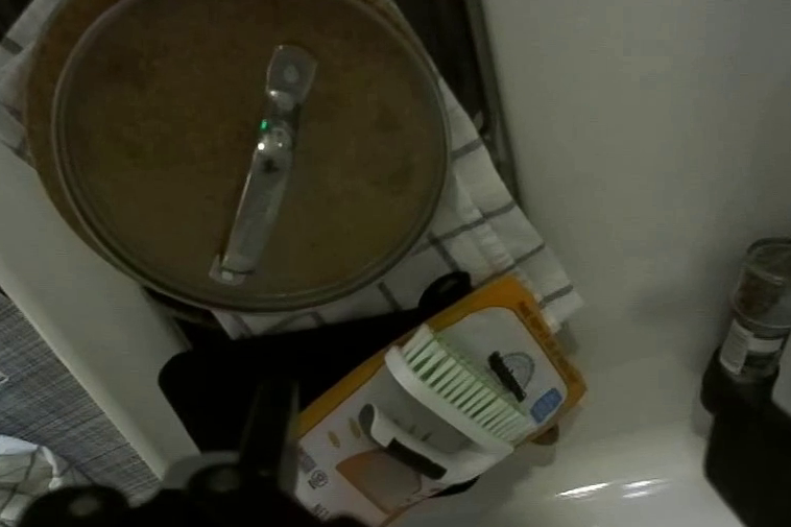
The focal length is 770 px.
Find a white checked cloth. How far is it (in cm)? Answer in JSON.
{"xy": [483, 240], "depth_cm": 36.8}
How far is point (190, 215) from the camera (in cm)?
33.2
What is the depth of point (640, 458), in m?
0.56
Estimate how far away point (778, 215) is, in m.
0.42
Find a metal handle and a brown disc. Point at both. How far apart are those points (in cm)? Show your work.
Metal handle: at (293, 65), depth ≈ 28.6 cm
Brown disc: at (153, 49), depth ≈ 28.4 cm
Difference in the image plane ≈ 5.2 cm
Depth difference = 28.6 − 28.4 = 0.2 cm
Distance = √(difference in the image plane² + depth difference²) = √(5.2² + 0.2²) = 5.2 cm
